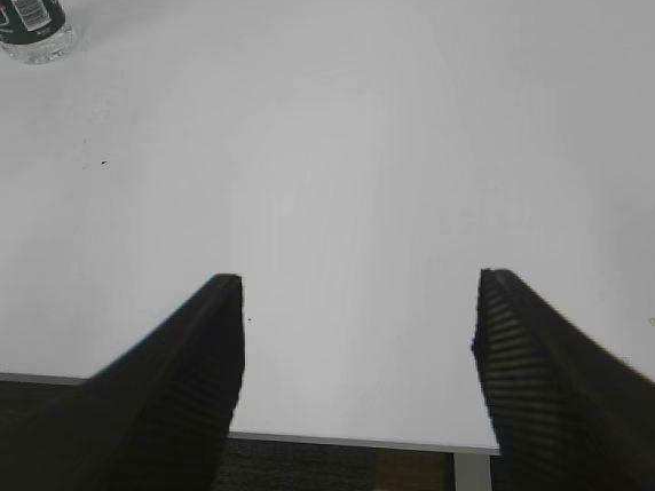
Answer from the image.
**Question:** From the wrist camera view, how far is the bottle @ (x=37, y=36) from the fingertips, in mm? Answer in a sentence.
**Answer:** The gap between the jaw tips and the bottle @ (x=37, y=36) is about 414 millimeters.

